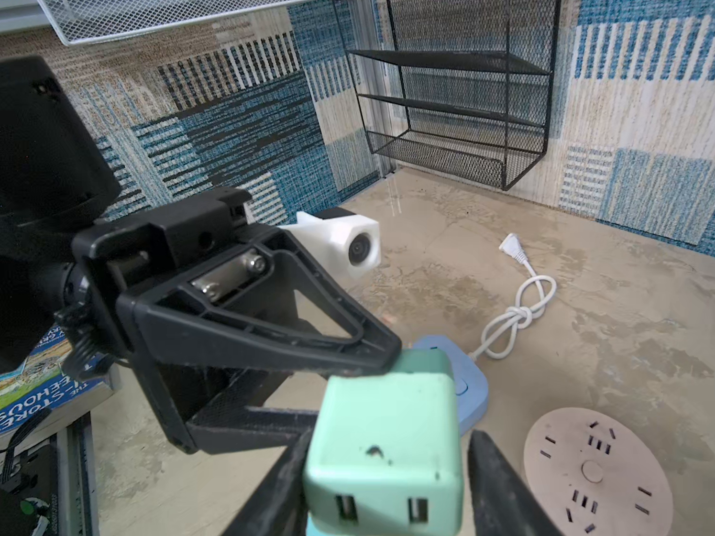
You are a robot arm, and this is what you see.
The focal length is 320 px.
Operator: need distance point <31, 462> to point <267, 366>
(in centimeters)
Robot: 49.6 cm
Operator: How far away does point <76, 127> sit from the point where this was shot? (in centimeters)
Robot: 16.1 cm
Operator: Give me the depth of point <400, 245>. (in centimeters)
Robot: 56.4 cm
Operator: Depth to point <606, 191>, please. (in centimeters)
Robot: 46.7 cm
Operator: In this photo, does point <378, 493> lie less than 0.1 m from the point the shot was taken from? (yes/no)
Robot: yes
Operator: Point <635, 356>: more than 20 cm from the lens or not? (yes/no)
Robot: yes
